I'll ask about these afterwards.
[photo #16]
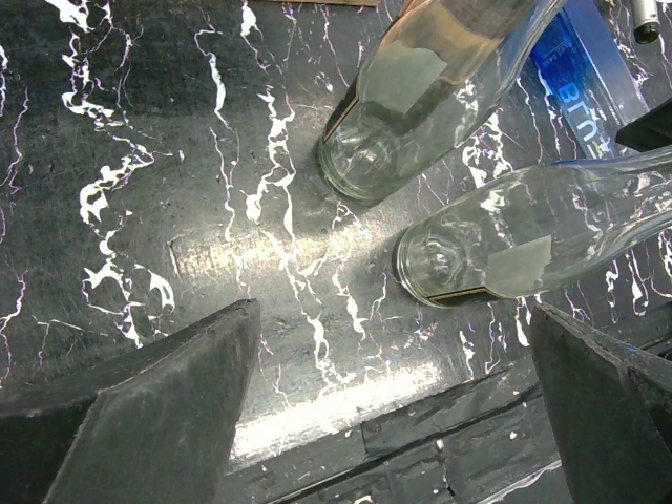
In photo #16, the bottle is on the right.
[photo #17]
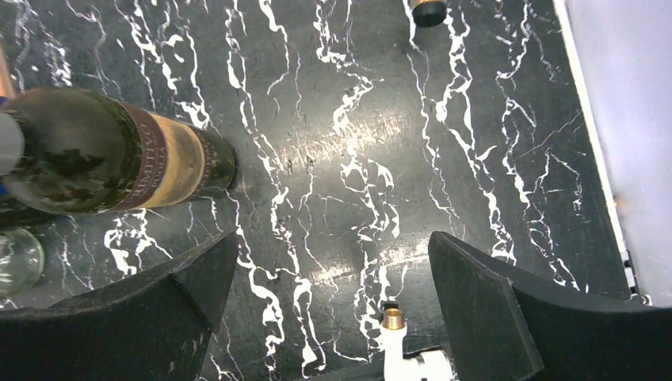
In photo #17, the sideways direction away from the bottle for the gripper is right.
